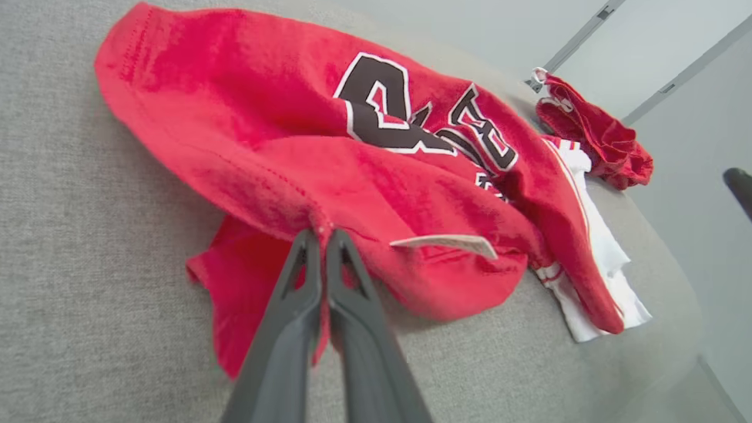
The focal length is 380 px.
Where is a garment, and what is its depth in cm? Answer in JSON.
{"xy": [574, 118], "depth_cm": 44.7}
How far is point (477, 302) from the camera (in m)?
0.21
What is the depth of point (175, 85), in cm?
19.6
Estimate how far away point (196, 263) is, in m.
0.16
